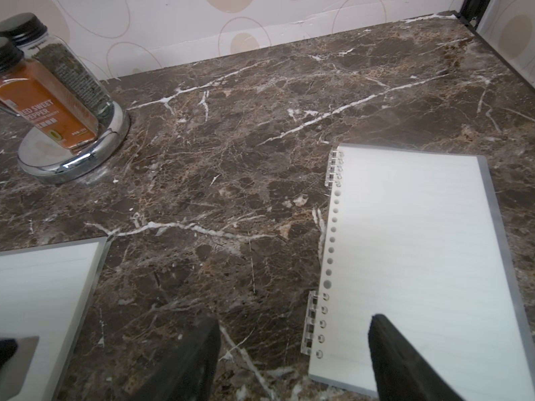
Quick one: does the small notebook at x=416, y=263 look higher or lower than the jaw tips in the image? The small notebook at x=416, y=263 is higher in the image.
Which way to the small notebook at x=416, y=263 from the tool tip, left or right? That's right.
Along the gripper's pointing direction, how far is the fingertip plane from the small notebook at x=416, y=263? Looks like 88 mm.
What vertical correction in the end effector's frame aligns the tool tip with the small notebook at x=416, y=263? You'd move 45 mm down.
